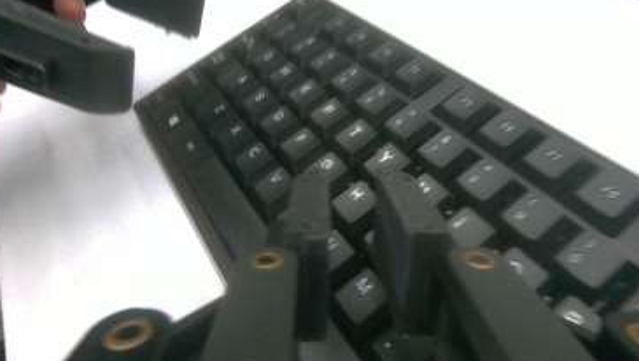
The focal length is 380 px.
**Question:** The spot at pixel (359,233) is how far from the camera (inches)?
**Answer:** ~5.3 inches

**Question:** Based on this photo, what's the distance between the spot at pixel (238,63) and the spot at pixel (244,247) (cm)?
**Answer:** ~11.3 centimetres

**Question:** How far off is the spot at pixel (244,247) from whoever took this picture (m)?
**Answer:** ~0.135 metres

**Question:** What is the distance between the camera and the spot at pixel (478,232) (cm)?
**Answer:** ~12.1 centimetres

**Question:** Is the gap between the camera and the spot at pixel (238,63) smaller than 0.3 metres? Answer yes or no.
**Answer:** yes

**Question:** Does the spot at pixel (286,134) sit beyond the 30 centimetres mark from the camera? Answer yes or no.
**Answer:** no

